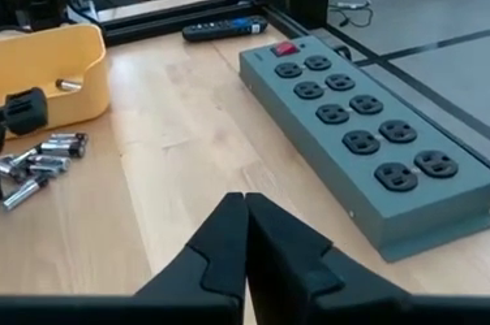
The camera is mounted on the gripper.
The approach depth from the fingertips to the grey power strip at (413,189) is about 8 inches.
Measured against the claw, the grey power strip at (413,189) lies right.
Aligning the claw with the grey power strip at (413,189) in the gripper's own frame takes 6 inches right and 4 inches down.
